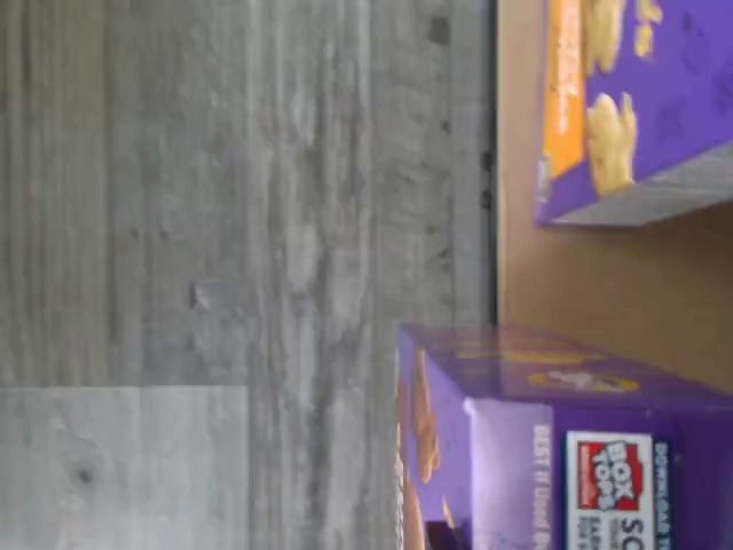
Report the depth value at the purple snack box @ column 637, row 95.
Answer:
208 millimeters
